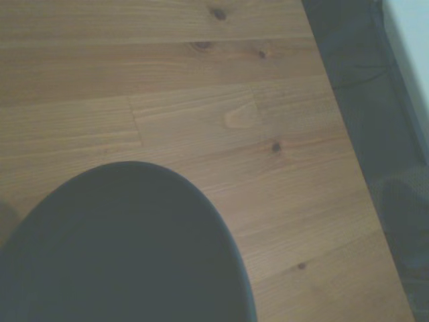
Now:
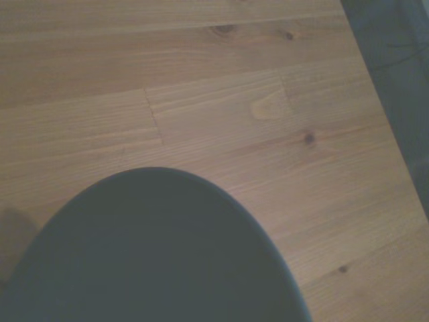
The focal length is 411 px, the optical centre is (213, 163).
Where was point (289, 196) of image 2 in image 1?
[255, 199]
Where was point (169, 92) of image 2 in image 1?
[150, 100]
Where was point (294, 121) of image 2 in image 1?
[263, 131]
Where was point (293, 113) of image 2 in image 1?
[263, 123]
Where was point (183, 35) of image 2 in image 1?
[165, 49]
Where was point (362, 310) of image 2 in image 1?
[318, 303]
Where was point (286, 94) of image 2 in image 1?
[257, 106]
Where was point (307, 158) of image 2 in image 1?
[273, 165]
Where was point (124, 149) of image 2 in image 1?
[107, 149]
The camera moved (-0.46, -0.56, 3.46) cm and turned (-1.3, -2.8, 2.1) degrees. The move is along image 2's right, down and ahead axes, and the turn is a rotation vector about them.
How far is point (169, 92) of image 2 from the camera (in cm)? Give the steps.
In image 1: (150, 100)
Lens distortion: small
Without the rotation = (150, 100) rotated by (1.3, 2.8, -2.1) degrees = (168, 93)
Disparity in x = 168 − 169 = -1 px, too small to triangulate
Estimated depth ≈ 32.6 cm
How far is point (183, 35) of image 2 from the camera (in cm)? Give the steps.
In image 1: (165, 49)
Lens distortion: small
Without the rotation = (165, 49) rotated by (1.3, 2.8, -2.1) degrees = (181, 41)
Disparity in y = 41 − 35 = 6 px, too small to triangulate
Estimated depth ≈ 34.4 cm
